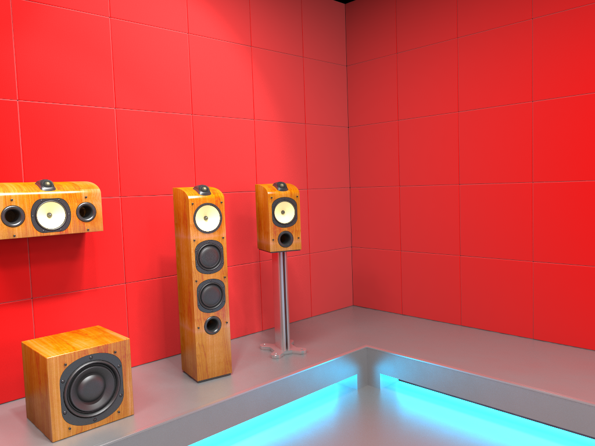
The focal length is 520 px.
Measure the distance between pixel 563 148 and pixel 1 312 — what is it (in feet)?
10.6

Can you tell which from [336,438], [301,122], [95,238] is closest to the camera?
[336,438]

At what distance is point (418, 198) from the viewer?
12.6 feet

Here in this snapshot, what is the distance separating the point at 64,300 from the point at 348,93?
2685 mm

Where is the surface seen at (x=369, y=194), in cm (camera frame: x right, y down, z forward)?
(58, -23, 417)

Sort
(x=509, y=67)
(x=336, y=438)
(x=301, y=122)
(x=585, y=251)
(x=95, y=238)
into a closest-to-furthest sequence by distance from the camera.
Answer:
1. (x=336, y=438)
2. (x=95, y=238)
3. (x=585, y=251)
4. (x=509, y=67)
5. (x=301, y=122)

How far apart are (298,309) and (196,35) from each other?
6.82 feet

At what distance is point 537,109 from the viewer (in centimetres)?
317

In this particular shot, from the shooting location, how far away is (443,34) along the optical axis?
359 centimetres

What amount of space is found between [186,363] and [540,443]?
1842mm

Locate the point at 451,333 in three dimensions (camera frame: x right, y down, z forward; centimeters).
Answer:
(104, 75, 349)

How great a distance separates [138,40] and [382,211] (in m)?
2.16

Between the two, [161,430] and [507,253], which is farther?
[507,253]

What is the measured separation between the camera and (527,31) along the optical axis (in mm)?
3179

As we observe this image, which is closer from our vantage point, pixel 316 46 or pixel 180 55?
pixel 180 55

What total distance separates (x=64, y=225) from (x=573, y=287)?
288cm

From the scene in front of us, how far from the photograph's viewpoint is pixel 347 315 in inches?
160

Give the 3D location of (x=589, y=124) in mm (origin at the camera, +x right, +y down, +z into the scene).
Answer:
(1681, -567, 2967)

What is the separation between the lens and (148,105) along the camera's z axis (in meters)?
3.04

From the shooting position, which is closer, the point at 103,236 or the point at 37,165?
the point at 37,165

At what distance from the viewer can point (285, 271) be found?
3.14 metres

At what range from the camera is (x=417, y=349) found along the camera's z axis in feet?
10.4

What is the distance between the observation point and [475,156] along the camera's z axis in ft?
11.4
